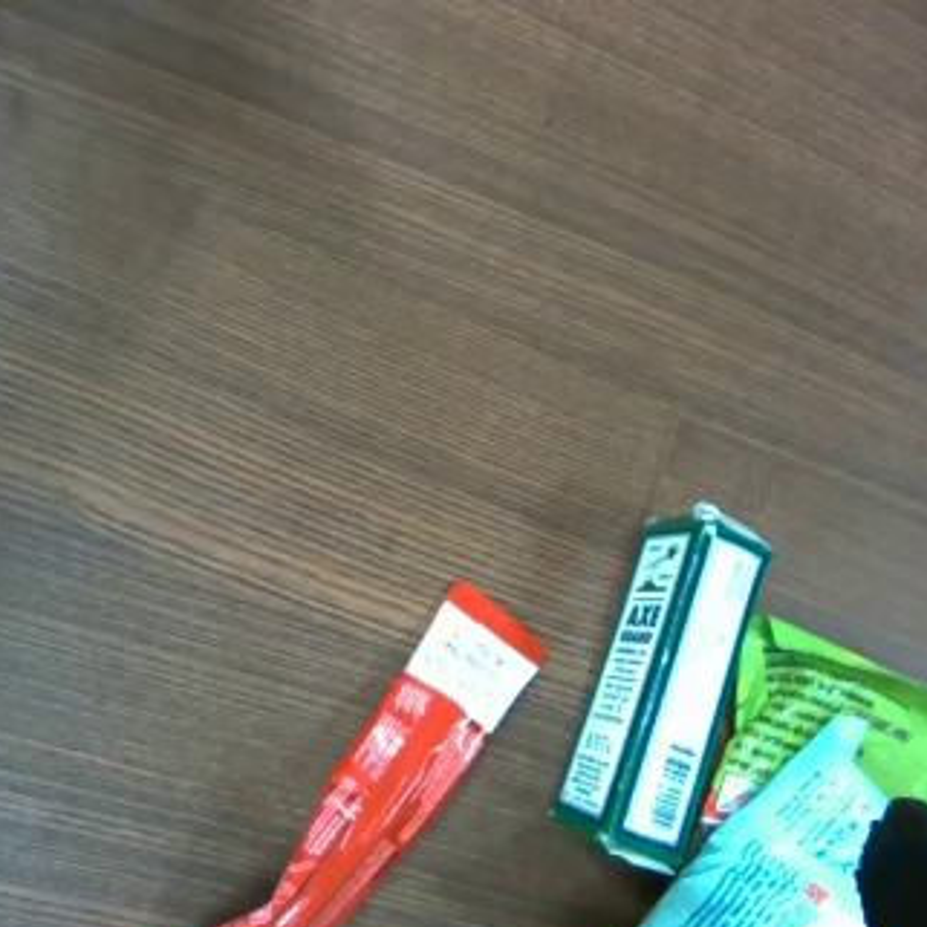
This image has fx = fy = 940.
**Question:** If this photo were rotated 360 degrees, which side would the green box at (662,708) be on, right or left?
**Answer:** Right

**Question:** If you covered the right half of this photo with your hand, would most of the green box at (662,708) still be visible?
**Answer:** No

